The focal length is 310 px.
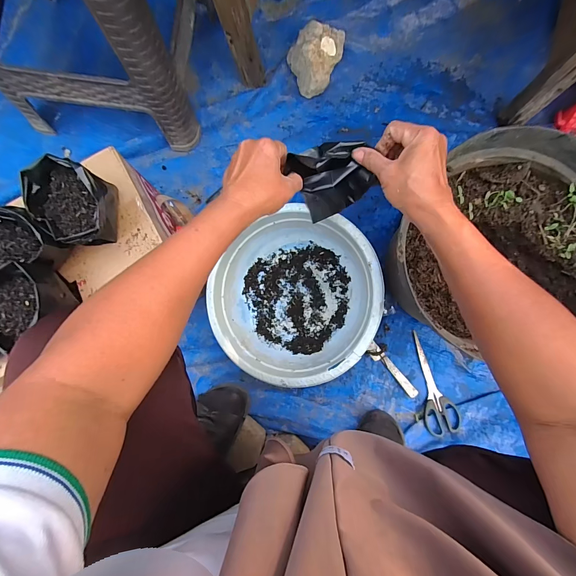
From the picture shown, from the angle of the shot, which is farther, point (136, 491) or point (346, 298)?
point (346, 298)

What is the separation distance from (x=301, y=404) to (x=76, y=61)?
3.002ft

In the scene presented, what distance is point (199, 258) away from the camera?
26.1 cm

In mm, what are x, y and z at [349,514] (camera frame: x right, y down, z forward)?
(42, 156, 211)

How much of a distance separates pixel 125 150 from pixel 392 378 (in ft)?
2.463

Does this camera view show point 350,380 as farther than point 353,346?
Yes

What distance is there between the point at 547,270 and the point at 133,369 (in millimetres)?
606

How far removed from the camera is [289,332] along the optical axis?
0.625 meters

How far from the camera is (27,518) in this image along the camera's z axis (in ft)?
0.436

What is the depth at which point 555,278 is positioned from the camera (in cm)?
49.2

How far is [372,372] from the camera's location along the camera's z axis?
606 millimetres

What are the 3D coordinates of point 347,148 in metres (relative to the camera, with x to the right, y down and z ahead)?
(0.068, -0.159, 0.351)

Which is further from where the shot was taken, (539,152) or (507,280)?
(539,152)

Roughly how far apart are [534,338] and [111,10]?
23.42 inches

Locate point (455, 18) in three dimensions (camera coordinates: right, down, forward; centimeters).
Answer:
(37.8, -60.7, 69.0)

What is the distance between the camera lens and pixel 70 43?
2.326 ft

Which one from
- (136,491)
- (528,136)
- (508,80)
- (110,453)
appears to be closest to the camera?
(110,453)

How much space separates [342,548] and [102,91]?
70.5cm

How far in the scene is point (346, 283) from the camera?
1.970 ft

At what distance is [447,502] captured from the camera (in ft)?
0.763

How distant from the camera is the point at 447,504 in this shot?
0.759ft

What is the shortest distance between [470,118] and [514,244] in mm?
318

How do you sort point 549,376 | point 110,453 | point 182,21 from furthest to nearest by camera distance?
point 182,21 > point 549,376 > point 110,453
